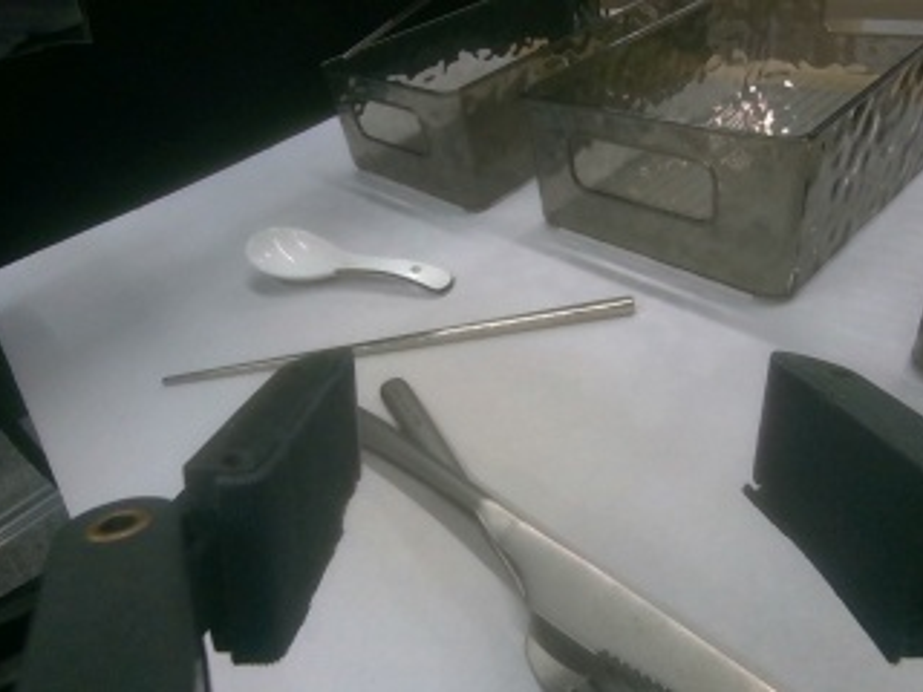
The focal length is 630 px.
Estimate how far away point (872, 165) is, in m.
0.281
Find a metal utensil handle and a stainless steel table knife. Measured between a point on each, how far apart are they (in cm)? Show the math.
Metal utensil handle: pixel (618, 307), depth ~ 29.5 cm
Stainless steel table knife: pixel (610, 621), depth ~ 18.4 cm
Difference in the image plane ~ 10.2 cm
Depth difference = 29.5 - 18.4 = 11.1 cm
Distance = sqrt(difference in the image plane**2 + depth difference**2) = sqrt(10.2**2 + 11.1**2) = 15.1 cm
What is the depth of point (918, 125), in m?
0.301
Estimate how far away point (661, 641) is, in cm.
17.8
